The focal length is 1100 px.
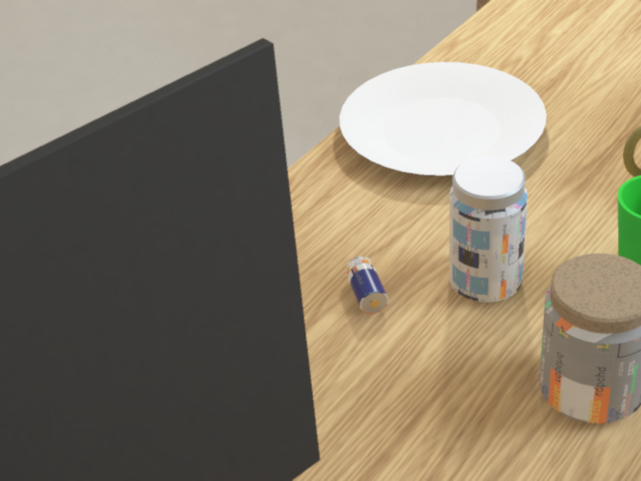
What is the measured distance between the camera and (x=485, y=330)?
0.940 meters

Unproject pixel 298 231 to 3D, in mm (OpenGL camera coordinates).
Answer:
(-22, 9, -1063)

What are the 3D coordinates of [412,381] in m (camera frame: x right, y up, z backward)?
(0.075, -0.115, -0.901)

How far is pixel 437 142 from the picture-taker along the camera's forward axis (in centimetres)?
115.4

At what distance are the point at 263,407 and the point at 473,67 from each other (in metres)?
0.666

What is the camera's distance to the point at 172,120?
52.0 centimetres

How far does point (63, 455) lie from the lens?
572 mm

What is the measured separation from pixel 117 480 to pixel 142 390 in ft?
0.193

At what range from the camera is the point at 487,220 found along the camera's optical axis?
0.901m

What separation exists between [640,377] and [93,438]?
436mm

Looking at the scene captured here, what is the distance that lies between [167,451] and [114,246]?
0.505 ft

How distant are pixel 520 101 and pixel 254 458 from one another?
0.624 metres

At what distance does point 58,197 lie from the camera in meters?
0.495

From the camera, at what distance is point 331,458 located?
0.845 meters

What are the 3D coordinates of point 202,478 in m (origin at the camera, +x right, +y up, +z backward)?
(-0.071, -0.144, -0.663)

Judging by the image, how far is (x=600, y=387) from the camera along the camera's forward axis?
821mm

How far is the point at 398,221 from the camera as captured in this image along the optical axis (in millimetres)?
1063
